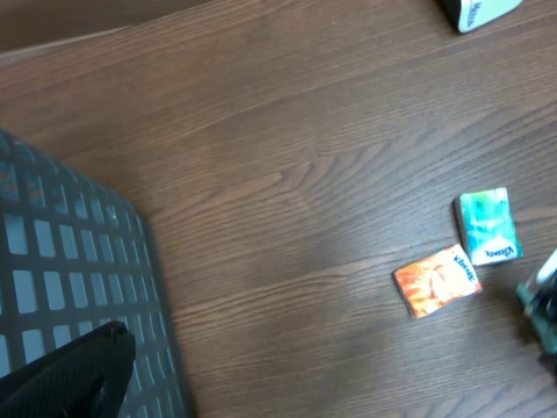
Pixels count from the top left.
Q: The grey basket at (62, 274): how far in front of the fingers, along the direction the hand points? A rough figure will do.
A: 0.14 meters
Q: Say whether the arm needs to shift left or right to align with the teal packet at (490, 243).
A: Right
Q: Camera view: the grey basket at (62, 274) left or right of the gripper?
A: Left
Q: would 0.13 meters of forward travel leave the gripper short of the teal packet at (490, 243)
Answer yes or no.
A: Yes
